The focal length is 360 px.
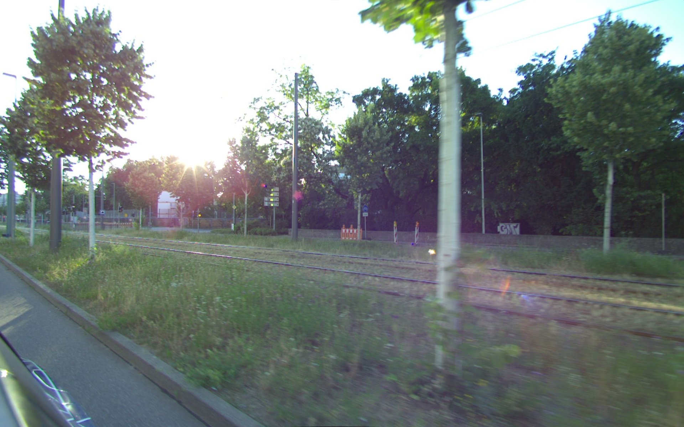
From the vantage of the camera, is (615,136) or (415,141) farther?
(415,141)

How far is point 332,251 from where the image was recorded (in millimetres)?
14699

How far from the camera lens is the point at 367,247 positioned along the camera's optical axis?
16.3 m

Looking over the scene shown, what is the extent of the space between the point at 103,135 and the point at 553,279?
11.7 m

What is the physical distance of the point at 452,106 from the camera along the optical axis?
2.69 metres

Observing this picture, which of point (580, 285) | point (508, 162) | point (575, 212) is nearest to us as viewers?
point (580, 285)

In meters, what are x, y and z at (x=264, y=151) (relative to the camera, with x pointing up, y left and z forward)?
(4.09, 5.01, 24.71)

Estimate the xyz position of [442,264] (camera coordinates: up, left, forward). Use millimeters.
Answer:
(-1500, -3102, 10436)

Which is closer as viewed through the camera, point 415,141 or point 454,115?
point 454,115

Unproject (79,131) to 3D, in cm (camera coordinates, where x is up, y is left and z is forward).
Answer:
(196, 640, 885)

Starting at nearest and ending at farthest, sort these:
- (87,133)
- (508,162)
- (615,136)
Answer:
(87,133), (615,136), (508,162)

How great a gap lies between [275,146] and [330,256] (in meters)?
37.1

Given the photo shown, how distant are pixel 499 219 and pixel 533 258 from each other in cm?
1604

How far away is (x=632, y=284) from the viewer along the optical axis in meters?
7.24

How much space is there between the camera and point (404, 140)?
2832cm

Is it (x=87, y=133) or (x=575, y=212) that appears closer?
(x=87, y=133)

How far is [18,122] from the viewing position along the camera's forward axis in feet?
49.6

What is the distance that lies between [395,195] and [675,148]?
17.7 meters

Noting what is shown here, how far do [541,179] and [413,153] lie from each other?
327 inches

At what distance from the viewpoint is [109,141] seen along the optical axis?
913 centimetres

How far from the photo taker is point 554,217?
21965 millimetres

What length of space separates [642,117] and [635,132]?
40cm

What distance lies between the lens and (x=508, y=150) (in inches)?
997
